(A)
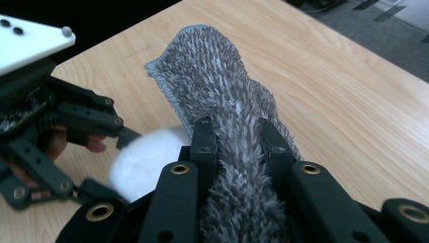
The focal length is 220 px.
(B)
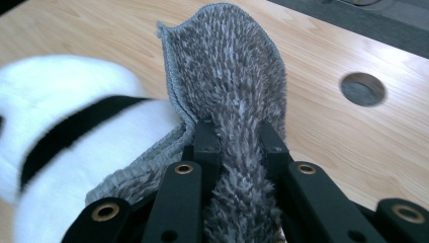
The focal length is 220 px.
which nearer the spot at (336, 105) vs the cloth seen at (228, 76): the cloth seen at (228, 76)
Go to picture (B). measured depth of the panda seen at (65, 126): 14 centimeters
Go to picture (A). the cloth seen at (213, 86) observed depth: 10 centimeters
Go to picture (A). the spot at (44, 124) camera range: 16 centimeters
